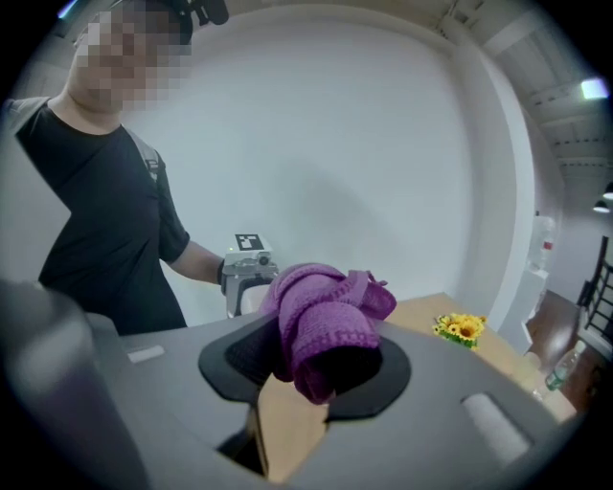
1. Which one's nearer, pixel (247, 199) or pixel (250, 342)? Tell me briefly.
It looks like pixel (250, 342) is nearer.
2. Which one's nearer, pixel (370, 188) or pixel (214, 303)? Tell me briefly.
It looks like pixel (370, 188) is nearer.
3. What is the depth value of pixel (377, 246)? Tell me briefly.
Depth: 25.8 inches.
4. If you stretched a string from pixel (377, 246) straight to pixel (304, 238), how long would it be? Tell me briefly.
Somewhere around 14.0 inches.
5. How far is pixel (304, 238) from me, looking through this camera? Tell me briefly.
25.9 inches, roughly.
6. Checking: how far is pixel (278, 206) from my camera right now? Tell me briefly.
24.8 inches from the camera.
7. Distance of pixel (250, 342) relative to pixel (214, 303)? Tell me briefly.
About 35.1 inches apart.
